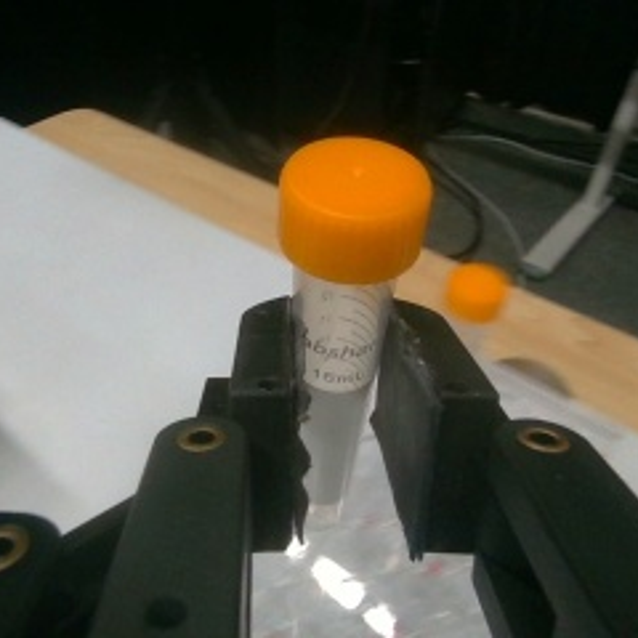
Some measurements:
Q1. what depth is the orange cap located at (354, 184) at
Report lengths in inches. Digits only.
A1. 2.5

Q2. Any idea how wide the orange cap located at (354, 184) is in inches? Digits only.
A2. 0.6

